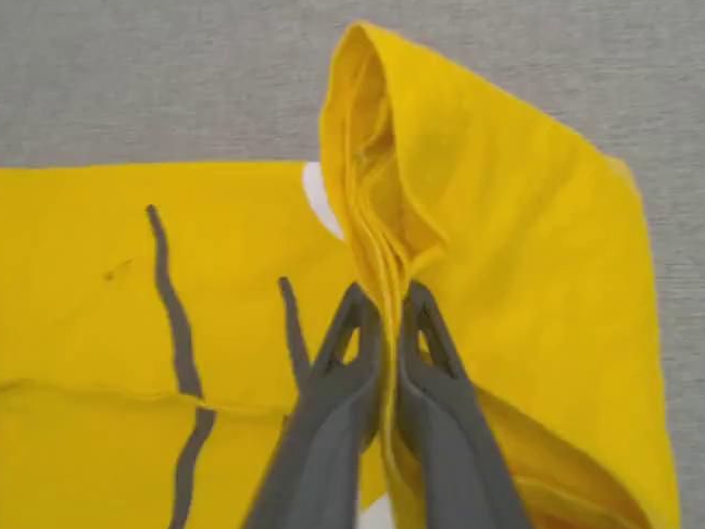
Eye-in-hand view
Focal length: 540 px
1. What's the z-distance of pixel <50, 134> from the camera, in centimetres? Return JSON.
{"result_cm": 22.4}
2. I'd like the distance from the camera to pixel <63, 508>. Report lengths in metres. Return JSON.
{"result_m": 0.186}
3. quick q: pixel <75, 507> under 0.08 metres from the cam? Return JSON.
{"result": false}
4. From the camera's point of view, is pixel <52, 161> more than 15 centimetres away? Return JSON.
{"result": true}
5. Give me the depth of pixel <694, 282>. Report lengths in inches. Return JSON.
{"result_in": 6.5}
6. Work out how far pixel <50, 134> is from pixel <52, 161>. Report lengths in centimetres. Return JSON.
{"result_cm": 1.3}
